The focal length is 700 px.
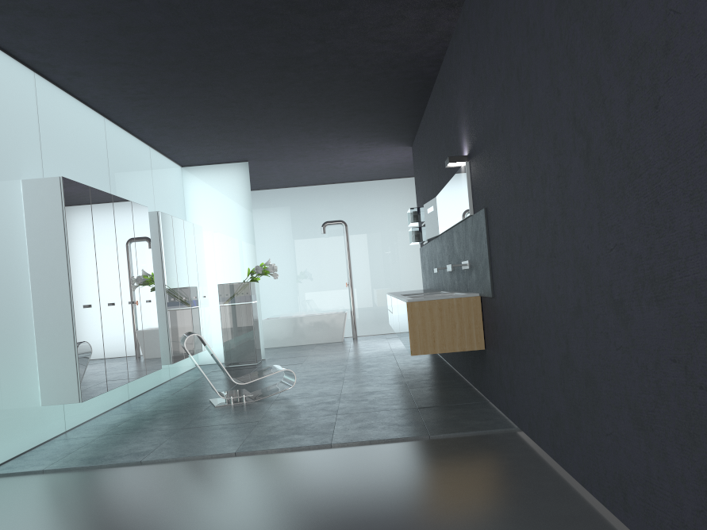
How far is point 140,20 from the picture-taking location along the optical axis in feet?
20.9

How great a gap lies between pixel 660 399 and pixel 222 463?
3.62m

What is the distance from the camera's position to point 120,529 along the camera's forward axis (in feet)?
13.3

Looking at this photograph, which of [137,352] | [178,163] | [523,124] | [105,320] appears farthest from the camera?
[178,163]

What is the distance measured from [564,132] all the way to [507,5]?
1522mm

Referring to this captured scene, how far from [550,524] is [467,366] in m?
4.80

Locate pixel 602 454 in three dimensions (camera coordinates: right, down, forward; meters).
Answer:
(1.29, 0.98, 3.58)

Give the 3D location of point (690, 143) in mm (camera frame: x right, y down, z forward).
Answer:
(1155, -417, 2392)

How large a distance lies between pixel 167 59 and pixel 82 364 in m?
3.25

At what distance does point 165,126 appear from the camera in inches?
405

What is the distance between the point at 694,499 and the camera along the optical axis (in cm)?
256

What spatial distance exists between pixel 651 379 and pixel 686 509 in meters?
0.52

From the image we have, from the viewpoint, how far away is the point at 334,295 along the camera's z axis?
17.2m

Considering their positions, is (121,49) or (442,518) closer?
(442,518)

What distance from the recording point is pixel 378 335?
671 inches

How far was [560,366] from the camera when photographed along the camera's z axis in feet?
13.9

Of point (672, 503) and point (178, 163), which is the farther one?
point (178, 163)

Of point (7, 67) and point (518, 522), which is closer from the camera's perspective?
point (518, 522)

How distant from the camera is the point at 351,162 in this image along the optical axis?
14.5m

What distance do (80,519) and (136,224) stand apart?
5312 mm

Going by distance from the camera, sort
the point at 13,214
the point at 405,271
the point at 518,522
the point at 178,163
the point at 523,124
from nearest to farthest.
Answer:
the point at 518,522, the point at 523,124, the point at 13,214, the point at 178,163, the point at 405,271

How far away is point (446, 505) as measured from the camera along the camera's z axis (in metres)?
3.94

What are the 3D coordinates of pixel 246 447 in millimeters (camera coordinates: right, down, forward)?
(-895, 1524, 5869)
